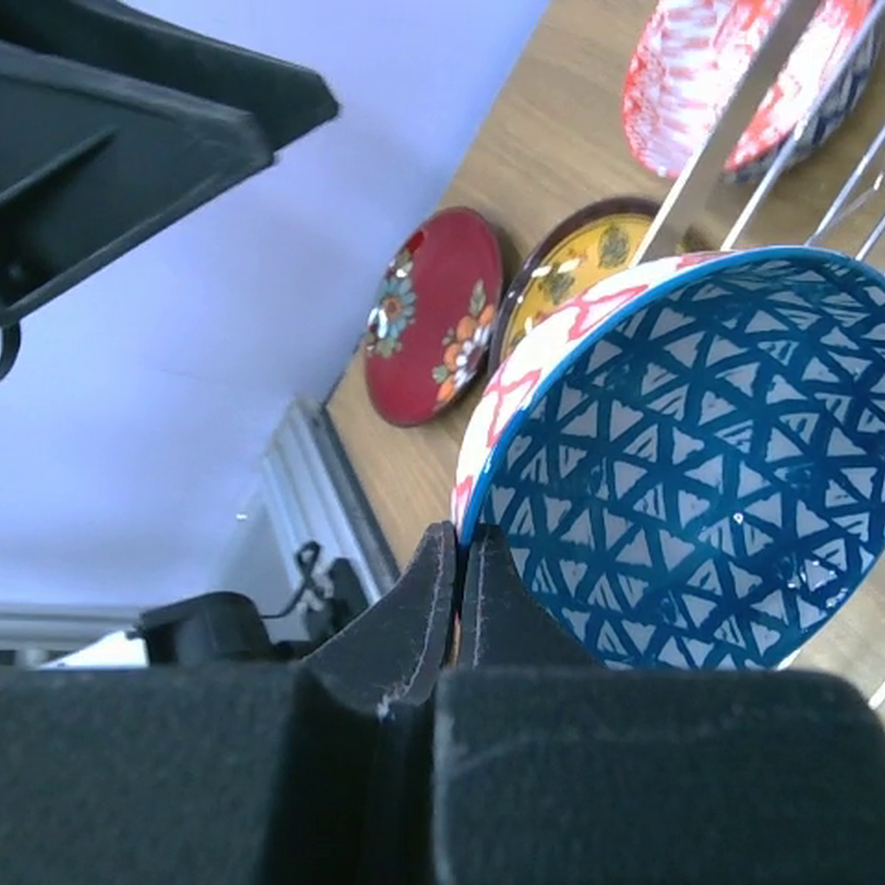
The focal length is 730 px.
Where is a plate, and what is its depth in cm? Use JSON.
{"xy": [433, 313], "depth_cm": 52.7}
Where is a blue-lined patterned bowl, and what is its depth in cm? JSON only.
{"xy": [691, 453], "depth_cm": 19.4}
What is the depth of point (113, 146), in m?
0.171
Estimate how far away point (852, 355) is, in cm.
17.4
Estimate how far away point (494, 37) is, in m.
0.548
